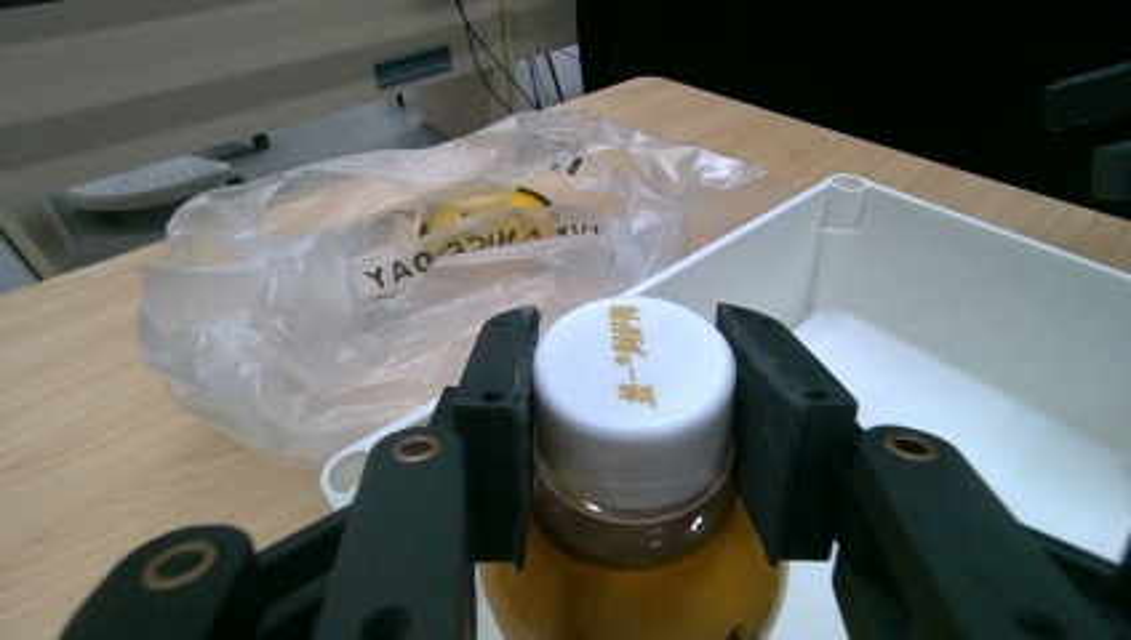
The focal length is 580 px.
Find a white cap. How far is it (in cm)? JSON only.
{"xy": [633, 361], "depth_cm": 8.7}
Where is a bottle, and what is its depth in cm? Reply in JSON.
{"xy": [649, 566], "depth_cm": 8.3}
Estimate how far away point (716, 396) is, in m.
0.08
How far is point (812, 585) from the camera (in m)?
0.22
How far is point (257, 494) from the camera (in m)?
0.27
